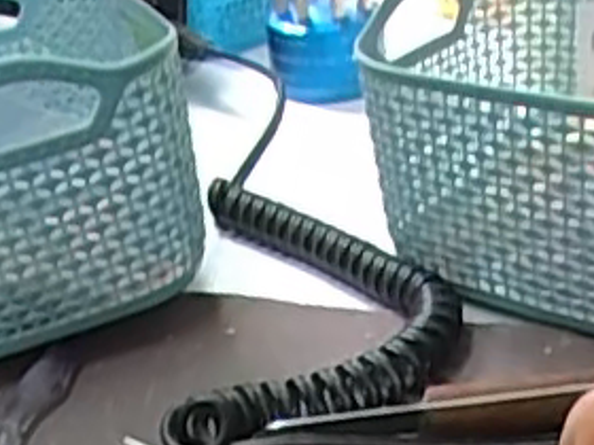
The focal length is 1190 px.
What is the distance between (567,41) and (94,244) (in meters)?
0.20

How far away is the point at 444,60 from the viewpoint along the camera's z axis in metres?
0.44

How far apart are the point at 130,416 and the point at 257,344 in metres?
0.05

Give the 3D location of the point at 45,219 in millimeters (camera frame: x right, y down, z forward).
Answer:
(-74, -1, 354)

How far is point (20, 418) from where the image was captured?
0.35 m

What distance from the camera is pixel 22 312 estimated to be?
0.36 meters

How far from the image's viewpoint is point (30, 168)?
0.34 m

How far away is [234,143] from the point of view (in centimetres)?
57.6

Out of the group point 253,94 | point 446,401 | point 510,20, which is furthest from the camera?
point 253,94

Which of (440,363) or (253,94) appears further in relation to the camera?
(253,94)

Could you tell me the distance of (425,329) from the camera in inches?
13.99

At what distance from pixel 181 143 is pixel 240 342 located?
67 millimetres

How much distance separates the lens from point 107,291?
372mm

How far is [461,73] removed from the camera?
17.68 inches

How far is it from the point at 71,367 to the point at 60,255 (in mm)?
35

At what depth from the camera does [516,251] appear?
14.49 inches

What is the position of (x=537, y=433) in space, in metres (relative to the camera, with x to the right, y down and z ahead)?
(0.066, 0.058, 0.324)

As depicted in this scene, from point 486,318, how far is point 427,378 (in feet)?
0.17

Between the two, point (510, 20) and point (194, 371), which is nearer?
point (194, 371)

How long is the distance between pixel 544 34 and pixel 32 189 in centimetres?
21.0

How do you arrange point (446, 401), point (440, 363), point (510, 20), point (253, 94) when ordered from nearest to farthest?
point (446, 401) → point (440, 363) → point (510, 20) → point (253, 94)

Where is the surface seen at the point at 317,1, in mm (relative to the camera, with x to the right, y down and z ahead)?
(10, -107, 574)

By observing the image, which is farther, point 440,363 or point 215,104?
point 215,104
